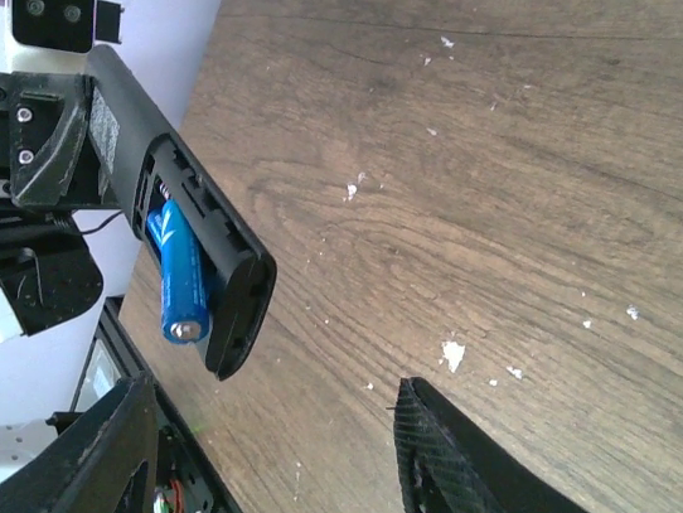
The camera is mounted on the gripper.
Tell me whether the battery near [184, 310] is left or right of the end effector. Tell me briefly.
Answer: My answer: left.
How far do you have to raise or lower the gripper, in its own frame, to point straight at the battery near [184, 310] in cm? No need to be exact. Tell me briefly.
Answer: About 1 cm up.
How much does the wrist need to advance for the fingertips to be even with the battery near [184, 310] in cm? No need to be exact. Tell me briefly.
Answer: Roughly 2 cm ahead of the tips.
